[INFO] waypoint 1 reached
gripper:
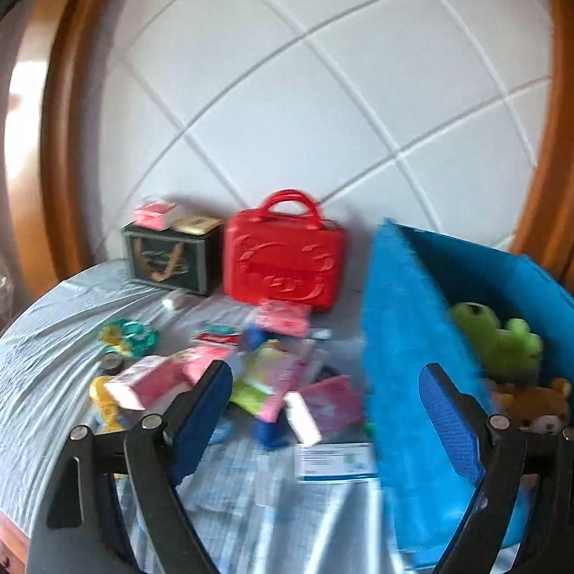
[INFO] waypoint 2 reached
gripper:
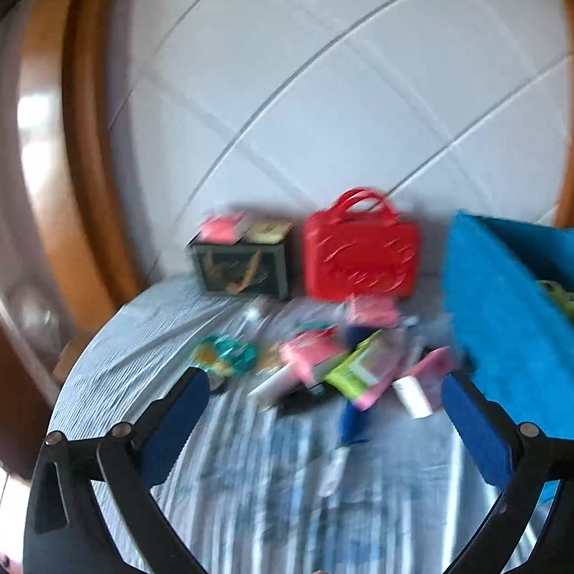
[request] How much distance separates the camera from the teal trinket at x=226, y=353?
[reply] around 59.3 cm
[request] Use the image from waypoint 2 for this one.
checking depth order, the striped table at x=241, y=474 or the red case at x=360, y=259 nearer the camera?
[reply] the striped table
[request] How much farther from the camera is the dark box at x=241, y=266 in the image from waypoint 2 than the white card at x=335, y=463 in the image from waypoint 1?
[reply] 32.5 cm
